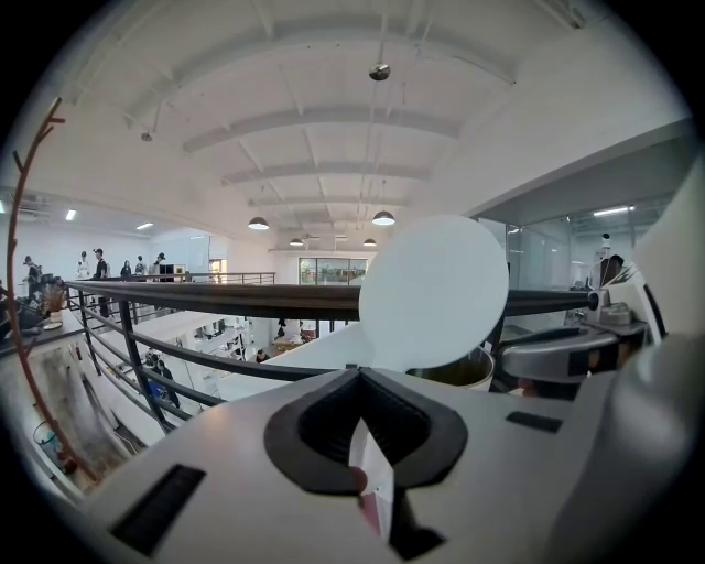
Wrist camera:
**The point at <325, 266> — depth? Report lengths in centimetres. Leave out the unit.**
571

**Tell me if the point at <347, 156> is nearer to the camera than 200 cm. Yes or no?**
No

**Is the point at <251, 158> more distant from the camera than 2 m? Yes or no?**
Yes

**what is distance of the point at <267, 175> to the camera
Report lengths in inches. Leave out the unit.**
140

